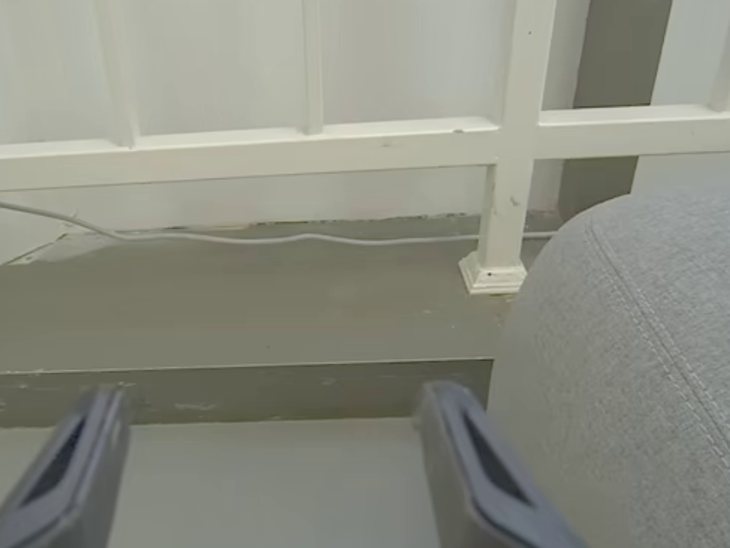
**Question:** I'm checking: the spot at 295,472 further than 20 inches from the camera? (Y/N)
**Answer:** Y

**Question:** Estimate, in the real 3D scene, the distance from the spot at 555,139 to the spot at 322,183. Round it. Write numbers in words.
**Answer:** fourteen inches

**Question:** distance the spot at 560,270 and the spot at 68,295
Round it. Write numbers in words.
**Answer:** twenty-five inches

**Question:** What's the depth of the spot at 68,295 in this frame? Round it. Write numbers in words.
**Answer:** thirty-four inches

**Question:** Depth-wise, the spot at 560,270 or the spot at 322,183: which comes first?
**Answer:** the spot at 560,270

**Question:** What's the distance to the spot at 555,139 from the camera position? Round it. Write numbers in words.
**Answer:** thirty-one inches

